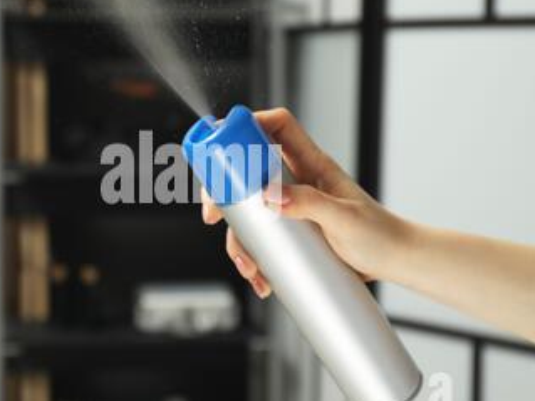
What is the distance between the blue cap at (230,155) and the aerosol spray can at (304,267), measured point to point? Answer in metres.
0.097 metres
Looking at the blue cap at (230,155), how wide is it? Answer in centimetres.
5.9 centimetres
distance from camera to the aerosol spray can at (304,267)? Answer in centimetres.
97.8 centimetres
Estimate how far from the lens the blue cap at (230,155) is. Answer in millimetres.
939 millimetres
